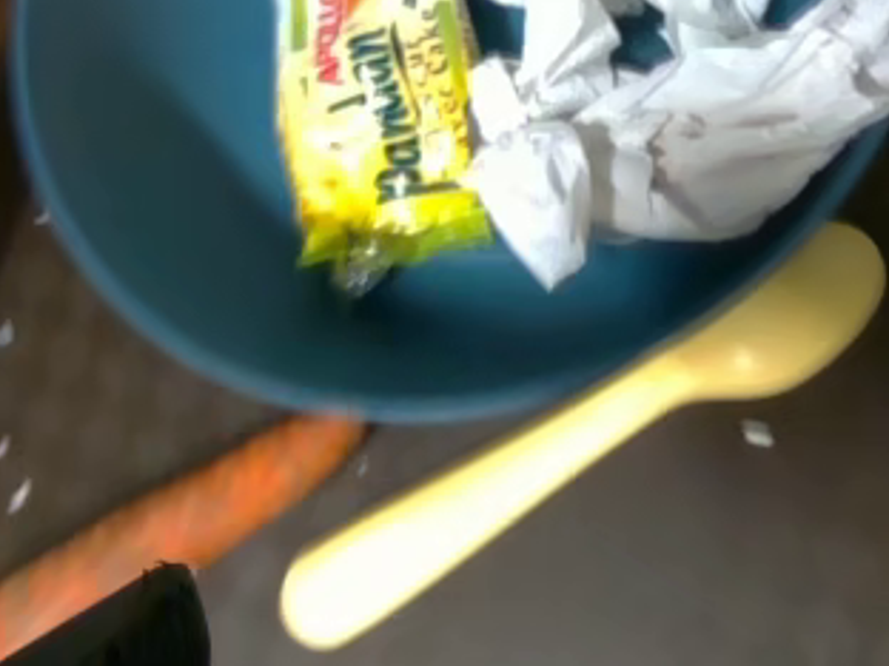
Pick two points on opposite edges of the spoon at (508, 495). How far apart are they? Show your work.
Real size ≈ 16.2 cm
Opposite edges: (288, 633), (882, 261)
Size in the image = √((882 − 288)² + (633 − 261)²) = 701 px
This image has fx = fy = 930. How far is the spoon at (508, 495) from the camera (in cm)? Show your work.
Distance = focal length × real size / size in the image = 930 × 16.2 / 701 = 21.5 cm
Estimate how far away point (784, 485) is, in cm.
20.8
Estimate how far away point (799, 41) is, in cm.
17.1
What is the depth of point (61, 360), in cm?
24.6
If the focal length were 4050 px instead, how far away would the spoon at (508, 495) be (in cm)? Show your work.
Distance = focal length × real size / size in the image = 4050 × 16.2 / 701 = 93.6 cm
